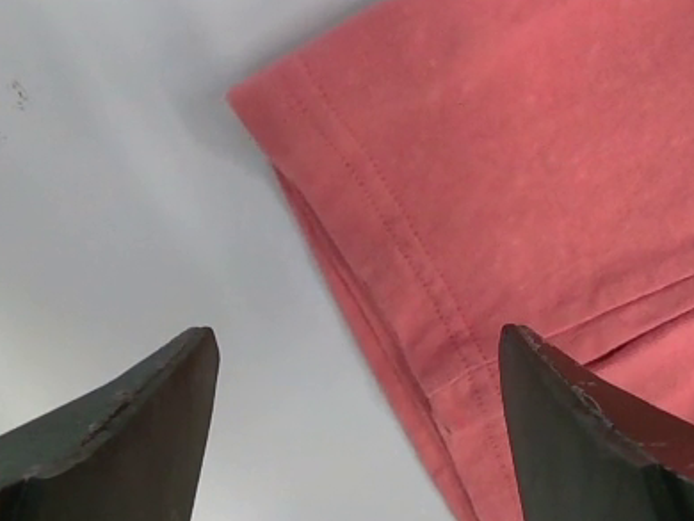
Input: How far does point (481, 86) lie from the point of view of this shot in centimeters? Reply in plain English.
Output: Point (481, 86) is at a depth of 18.7 centimetres.
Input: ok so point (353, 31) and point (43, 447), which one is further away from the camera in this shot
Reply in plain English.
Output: Of the pair point (353, 31) and point (43, 447), the one farther out is point (353, 31).
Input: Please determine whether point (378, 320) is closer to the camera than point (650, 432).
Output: no
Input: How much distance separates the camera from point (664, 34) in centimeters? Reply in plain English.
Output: The distance from the camera to point (664, 34) is 18.1 centimetres.
